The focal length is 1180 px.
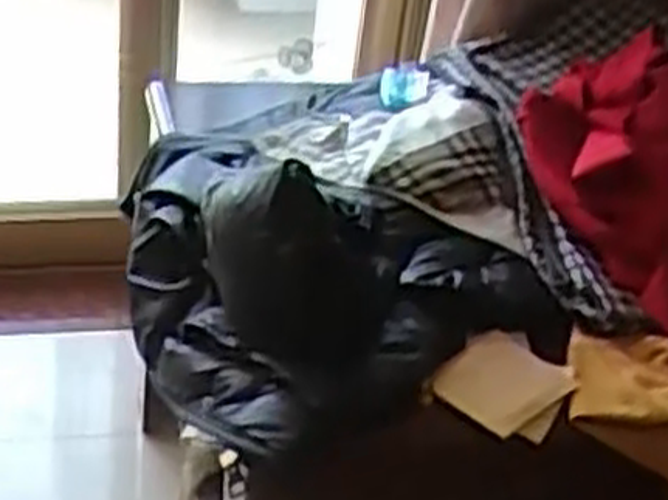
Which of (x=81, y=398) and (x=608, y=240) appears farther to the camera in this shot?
(x=81, y=398)

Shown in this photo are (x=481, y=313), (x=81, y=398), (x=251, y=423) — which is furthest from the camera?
(x=81, y=398)

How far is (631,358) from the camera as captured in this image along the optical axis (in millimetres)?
873

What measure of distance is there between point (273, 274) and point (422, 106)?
10.95 inches

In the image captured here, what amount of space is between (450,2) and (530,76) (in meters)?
0.126

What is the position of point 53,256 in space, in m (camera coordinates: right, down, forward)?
(-0.366, 0.008, 1.531)

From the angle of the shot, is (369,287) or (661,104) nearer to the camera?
(369,287)

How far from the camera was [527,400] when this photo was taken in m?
0.825

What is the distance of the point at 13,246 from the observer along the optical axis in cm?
153.0

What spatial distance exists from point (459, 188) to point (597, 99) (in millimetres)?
152

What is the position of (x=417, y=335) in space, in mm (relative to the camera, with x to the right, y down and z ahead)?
(60, 61, 853)

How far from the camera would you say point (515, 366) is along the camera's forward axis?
0.865m

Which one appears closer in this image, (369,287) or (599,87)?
(369,287)

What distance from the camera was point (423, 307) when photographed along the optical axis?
873mm

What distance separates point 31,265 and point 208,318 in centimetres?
75.4

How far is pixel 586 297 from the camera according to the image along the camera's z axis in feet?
2.981

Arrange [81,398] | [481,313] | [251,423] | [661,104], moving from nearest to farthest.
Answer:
[251,423] → [481,313] → [661,104] → [81,398]

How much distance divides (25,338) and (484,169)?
78.1 cm

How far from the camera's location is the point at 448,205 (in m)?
0.961

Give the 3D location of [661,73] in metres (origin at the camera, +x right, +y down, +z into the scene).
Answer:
(0.273, -0.148, 0.990)

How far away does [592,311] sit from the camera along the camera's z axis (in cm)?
90.0

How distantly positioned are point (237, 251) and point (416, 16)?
65.7cm

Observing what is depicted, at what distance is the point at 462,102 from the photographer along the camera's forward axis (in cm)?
102.1
